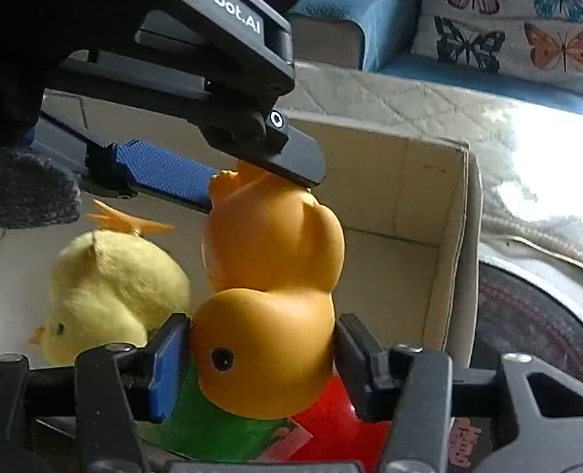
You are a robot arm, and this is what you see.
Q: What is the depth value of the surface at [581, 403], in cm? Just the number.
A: 7
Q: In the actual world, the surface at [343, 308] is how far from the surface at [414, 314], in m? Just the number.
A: 0.04
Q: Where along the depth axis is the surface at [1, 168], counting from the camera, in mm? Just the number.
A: 103
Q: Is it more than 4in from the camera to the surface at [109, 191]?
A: Yes.
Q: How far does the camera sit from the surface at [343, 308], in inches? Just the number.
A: 10
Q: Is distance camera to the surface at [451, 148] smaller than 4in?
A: No.
